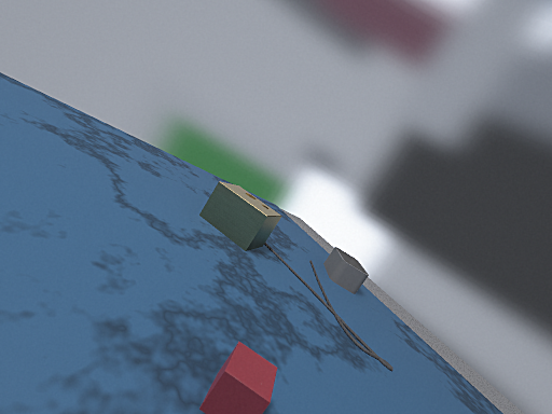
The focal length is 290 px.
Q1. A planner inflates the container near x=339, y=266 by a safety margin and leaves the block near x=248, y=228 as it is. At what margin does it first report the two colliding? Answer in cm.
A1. 11.8

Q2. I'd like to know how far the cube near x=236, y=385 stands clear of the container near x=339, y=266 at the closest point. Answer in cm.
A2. 28.8

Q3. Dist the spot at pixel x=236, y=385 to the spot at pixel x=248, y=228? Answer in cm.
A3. 21.2

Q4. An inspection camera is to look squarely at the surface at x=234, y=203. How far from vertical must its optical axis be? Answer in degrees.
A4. 90

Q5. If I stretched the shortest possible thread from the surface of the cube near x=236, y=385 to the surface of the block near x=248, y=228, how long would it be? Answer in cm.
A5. 18.3

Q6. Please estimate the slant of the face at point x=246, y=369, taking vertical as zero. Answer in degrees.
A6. 90

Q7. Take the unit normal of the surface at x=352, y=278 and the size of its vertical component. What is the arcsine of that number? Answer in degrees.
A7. 0

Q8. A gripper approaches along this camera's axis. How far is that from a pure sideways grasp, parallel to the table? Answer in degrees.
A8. 9

